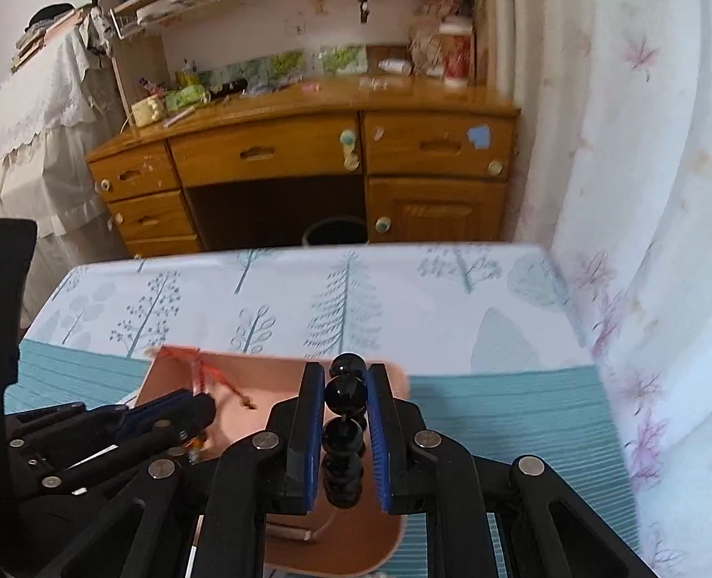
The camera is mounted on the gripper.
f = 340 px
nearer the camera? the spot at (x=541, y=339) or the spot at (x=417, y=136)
the spot at (x=541, y=339)
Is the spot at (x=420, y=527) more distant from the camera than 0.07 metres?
yes
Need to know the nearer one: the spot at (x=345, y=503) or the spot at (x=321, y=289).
the spot at (x=345, y=503)
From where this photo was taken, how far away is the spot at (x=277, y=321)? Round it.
0.30 metres
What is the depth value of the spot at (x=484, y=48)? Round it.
0.75 metres
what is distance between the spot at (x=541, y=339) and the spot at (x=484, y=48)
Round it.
0.91 metres
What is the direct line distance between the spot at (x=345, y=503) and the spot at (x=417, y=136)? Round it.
0.71 metres
